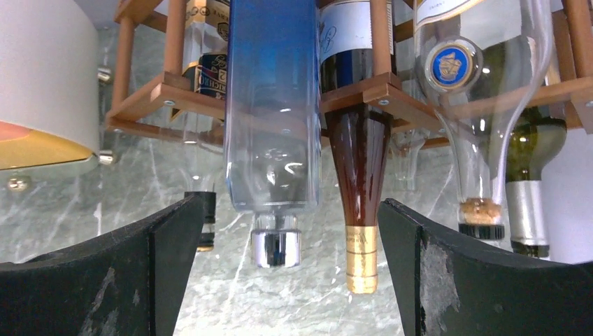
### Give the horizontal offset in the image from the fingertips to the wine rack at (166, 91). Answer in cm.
left 8.7

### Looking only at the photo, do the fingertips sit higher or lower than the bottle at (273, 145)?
lower

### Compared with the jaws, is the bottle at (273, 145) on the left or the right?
left

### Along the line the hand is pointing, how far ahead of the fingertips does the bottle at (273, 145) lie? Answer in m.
0.050

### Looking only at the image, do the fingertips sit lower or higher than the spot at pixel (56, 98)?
lower

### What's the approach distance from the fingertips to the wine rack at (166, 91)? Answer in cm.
9.0

